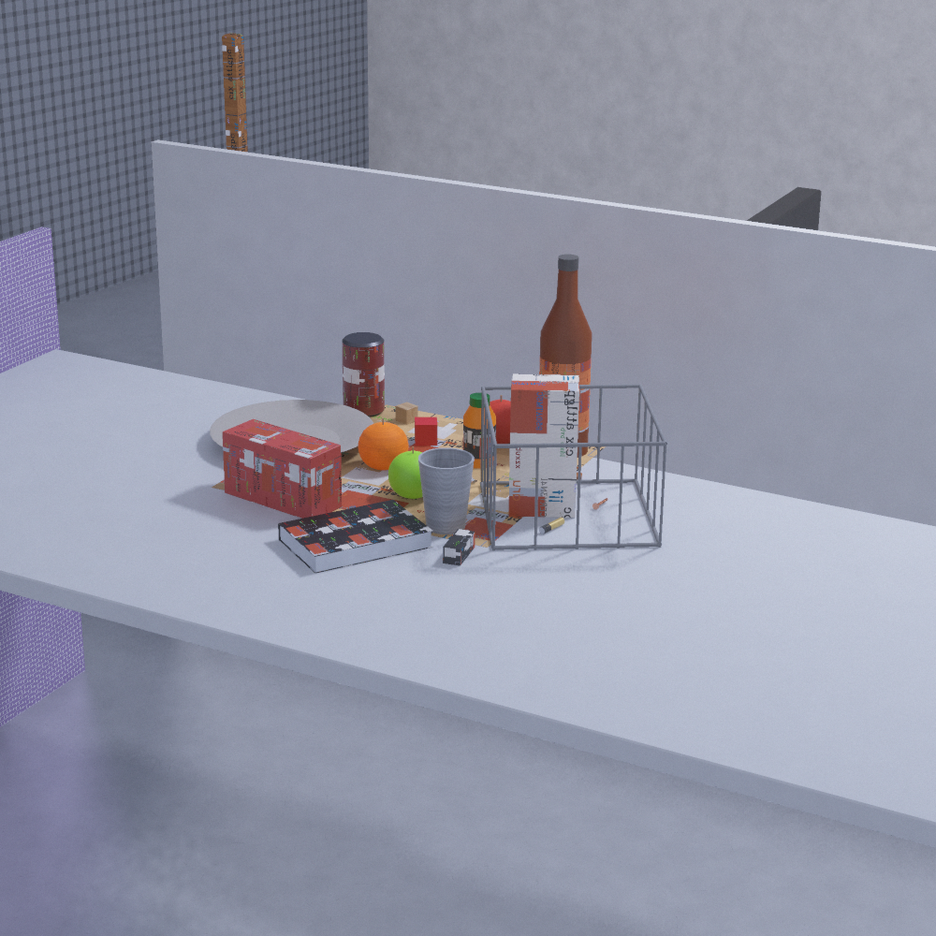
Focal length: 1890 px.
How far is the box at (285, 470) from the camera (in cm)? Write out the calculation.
Physical span ≈ 17.9 cm
Endpoints: (223, 452), (341, 487)
Span in the image = √((341 − 223)² + (487 − 452)²) = 123 px
Distance = focal length × physical span / span in the image = 1890 × 17.9 / 123 = 275.0 cm
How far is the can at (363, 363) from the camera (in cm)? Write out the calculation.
Physical span ≈ 12.4 cm
Endpoints: (363, 332), (363, 412)
Span in the image = 412 − 332 = 80 px
Distance = focal length × physical span / span in the image = 1890 × 12.4 / 80 = 292.9 cm
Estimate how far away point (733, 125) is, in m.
5.90
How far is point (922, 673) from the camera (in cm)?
221.9
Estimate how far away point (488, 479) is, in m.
2.60
